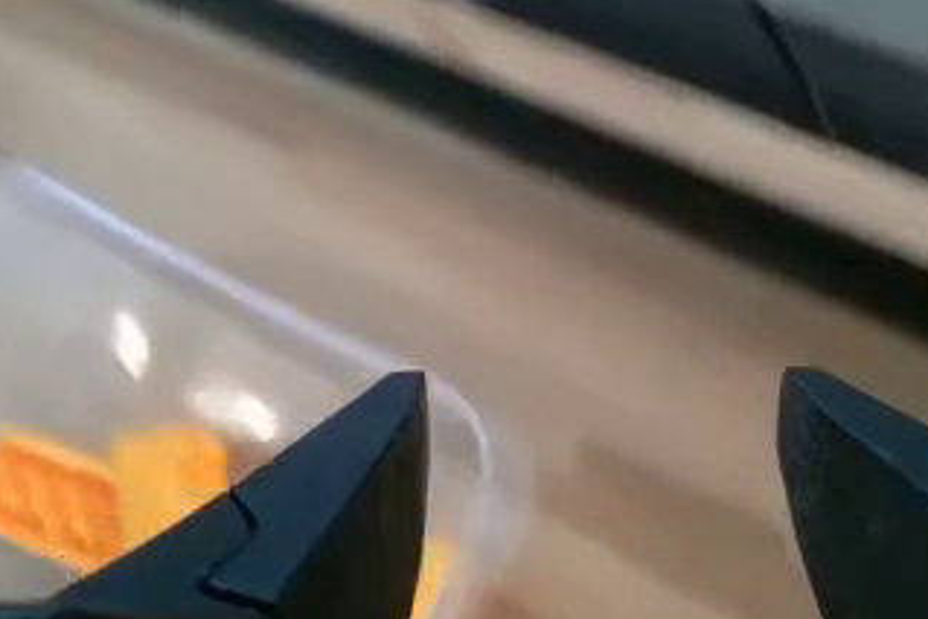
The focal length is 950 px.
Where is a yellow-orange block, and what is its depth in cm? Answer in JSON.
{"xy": [45, 495], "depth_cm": 31.9}
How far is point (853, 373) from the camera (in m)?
0.28
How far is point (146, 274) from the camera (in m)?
0.36
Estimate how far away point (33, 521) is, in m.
0.32
